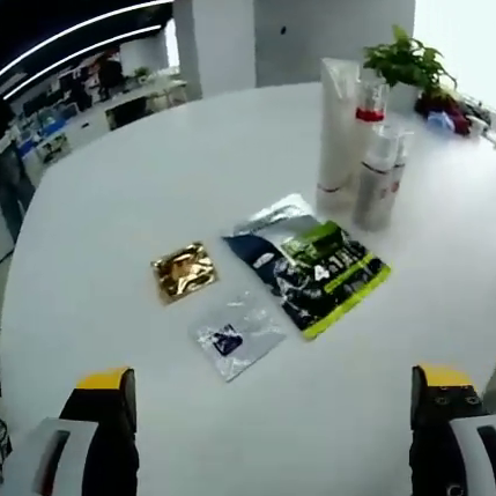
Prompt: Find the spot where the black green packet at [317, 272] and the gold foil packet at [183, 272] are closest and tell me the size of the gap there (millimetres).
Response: 25 millimetres

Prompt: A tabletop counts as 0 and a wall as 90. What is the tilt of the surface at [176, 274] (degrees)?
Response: 0°

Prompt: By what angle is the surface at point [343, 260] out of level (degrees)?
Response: 2°

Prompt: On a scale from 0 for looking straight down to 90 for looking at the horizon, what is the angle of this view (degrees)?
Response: 44°

